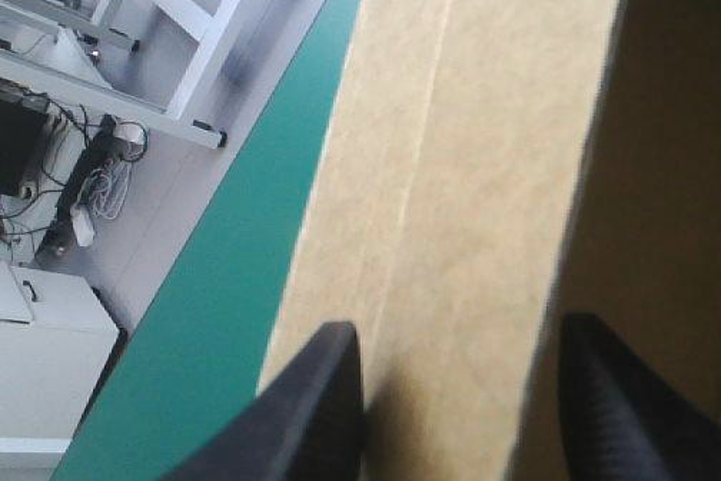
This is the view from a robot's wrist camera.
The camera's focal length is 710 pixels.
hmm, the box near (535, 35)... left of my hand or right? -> For the box near (535, 35), it's right.
